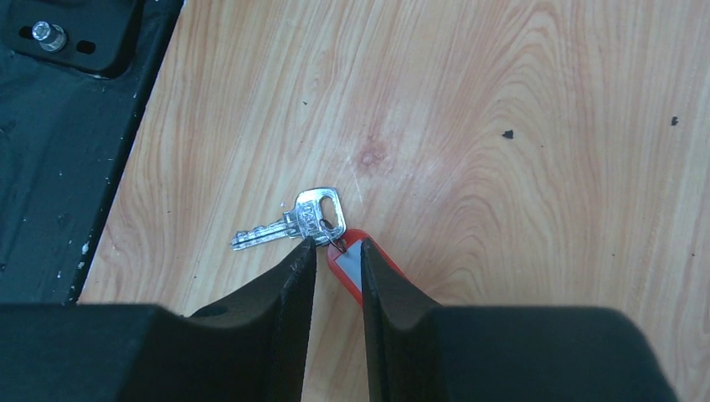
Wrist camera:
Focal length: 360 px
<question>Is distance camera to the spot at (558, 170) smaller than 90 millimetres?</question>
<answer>no</answer>
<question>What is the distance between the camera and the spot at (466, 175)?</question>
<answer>151 millimetres</answer>
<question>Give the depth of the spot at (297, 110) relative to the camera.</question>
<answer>165 millimetres</answer>
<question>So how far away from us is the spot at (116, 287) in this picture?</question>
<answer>168 millimetres</answer>
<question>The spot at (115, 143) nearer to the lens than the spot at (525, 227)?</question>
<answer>no</answer>
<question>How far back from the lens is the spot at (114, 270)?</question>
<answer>169 millimetres</answer>
